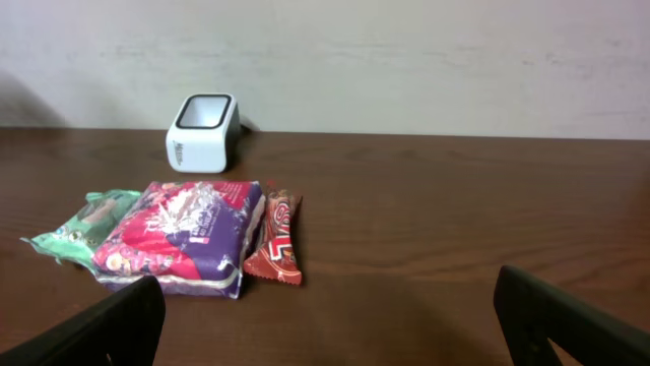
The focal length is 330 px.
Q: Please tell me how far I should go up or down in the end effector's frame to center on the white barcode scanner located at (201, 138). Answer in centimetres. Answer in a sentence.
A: The gripper's vertical error to the white barcode scanner located at (201, 138), expressed in its own frame, is 6 cm down.
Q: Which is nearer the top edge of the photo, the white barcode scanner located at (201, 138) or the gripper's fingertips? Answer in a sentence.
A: The white barcode scanner located at (201, 138) is nearer the top of the photo than the gripper's fingertips.
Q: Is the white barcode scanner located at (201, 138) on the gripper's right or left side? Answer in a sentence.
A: Relative to the gripper, the white barcode scanner located at (201, 138) is on the left.
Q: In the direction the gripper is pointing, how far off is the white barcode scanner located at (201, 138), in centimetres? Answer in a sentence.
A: In the pointing direction, the distance still to close between the jaws and the white barcode scanner located at (201, 138) is 37 cm.
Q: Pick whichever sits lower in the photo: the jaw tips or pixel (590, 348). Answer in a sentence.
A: Pixel (590, 348) is lower in the photo.
